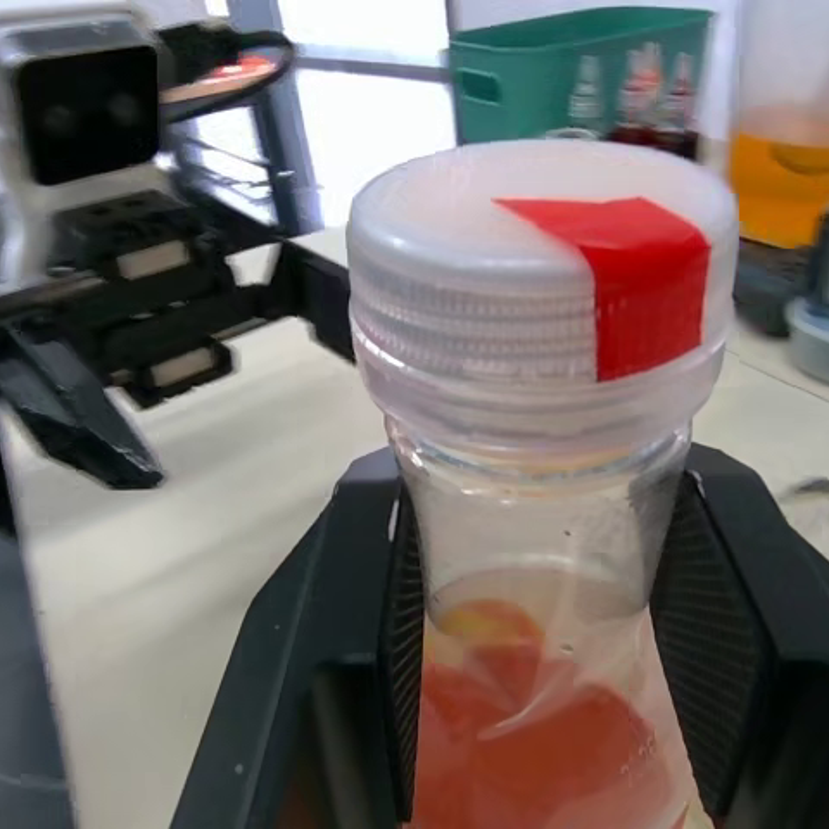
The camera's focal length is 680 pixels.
Any idea how wide the white cap is?
Answer:
Around 36 mm across.
So how far away from us is the white cap in this picture?
Answer:
58 mm from the camera.
